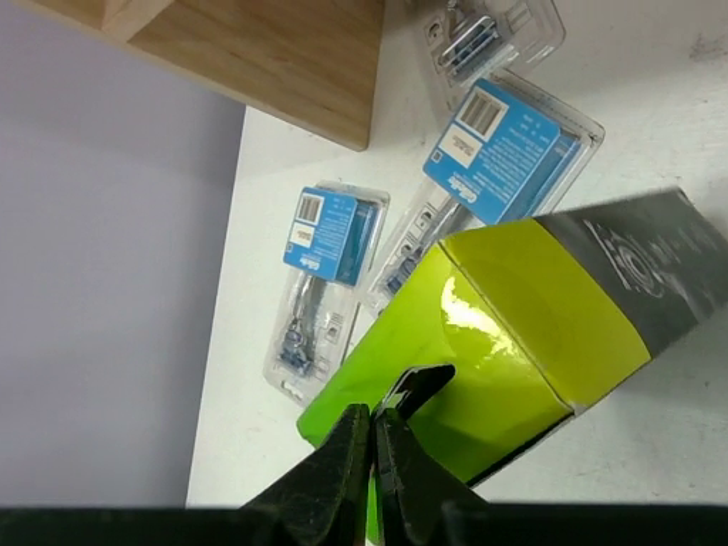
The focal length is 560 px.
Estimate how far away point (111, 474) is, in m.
0.625
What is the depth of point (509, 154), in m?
0.340
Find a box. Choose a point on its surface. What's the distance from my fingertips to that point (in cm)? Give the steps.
Where the fingertips would meet: at (362, 410), depth ≈ 14.9 cm
Box: at (545, 309), depth ≈ 13.7 cm
Forward = object depth - fingertip depth = 13.7 - 14.9 = -1.2 cm
Right of the fingertips ≈ 4.5 cm
Down from the fingertips ≈ -2.6 cm
Straight-line distance = √(forward² + right² + down²) = √((-1.2)² + 4.5² + (-2.6)²) = 5.3 cm
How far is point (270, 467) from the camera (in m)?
0.530
